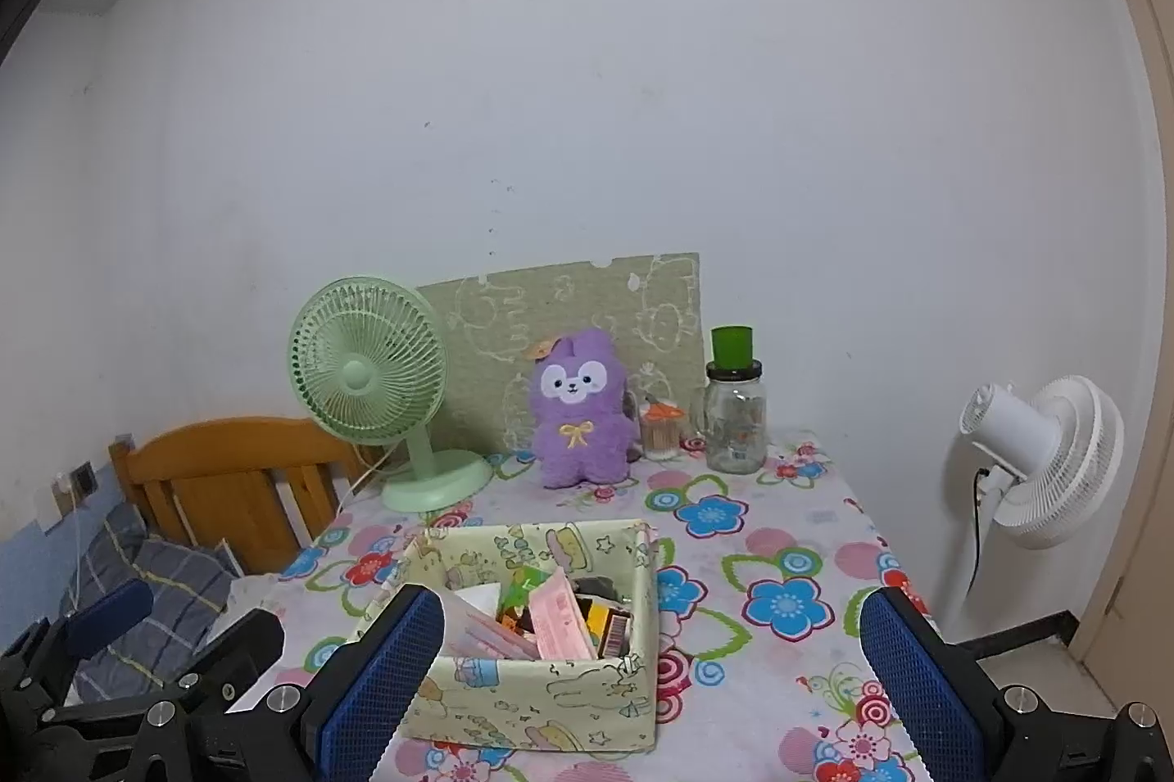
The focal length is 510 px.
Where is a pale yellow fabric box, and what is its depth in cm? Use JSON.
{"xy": [597, 703], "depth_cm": 26.8}
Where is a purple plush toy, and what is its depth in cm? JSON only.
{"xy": [583, 430], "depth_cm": 64.7}
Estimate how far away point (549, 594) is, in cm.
33.6
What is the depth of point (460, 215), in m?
0.66
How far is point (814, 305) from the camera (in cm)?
71.4
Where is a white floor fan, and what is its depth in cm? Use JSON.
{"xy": [1057, 445], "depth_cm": 57.7}
